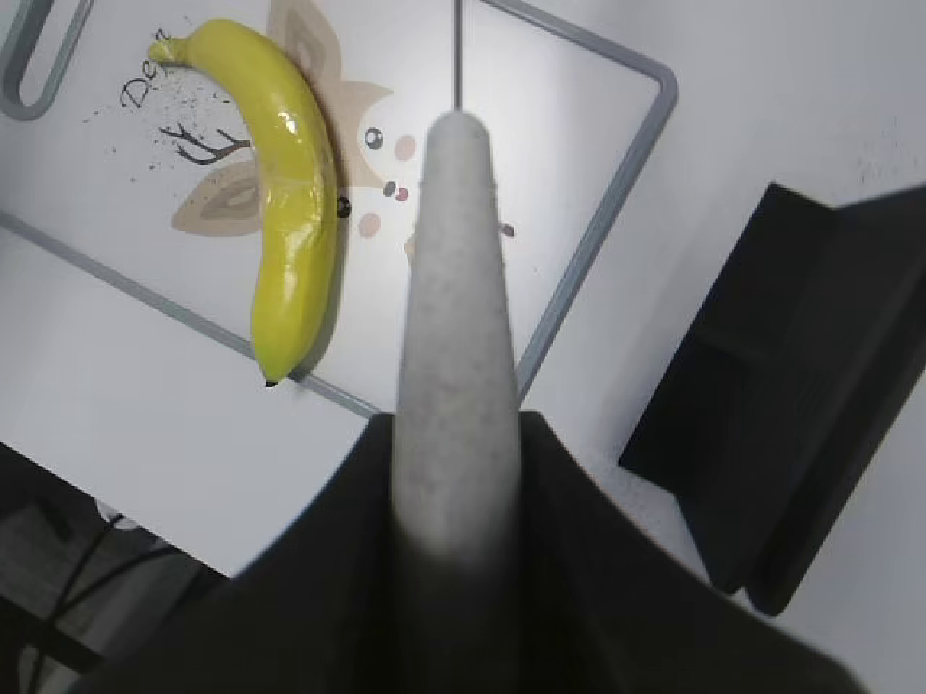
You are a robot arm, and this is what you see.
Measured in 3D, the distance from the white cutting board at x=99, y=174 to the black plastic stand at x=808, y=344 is 362 mm.
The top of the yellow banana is 33 mm above the table.
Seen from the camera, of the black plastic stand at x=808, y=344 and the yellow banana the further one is the yellow banana.
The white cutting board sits 390 mm from the camera.
